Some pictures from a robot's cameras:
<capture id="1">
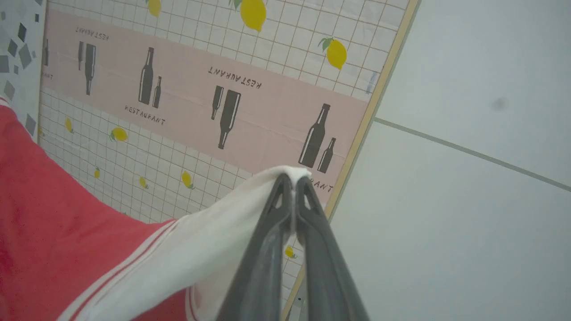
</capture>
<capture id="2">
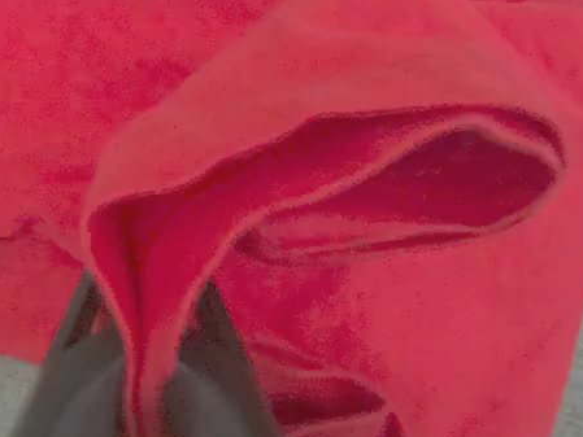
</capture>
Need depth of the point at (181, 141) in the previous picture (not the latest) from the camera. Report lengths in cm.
Roughly 74.7 cm.

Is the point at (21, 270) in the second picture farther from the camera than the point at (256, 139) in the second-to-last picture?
Nope.

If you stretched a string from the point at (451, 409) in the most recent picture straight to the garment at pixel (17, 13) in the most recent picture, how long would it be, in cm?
Roughly 15.6 cm.

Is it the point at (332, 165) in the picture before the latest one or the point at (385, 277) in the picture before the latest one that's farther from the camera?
The point at (385, 277) in the picture before the latest one.

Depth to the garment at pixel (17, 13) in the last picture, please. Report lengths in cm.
Roughly 17.4 cm.

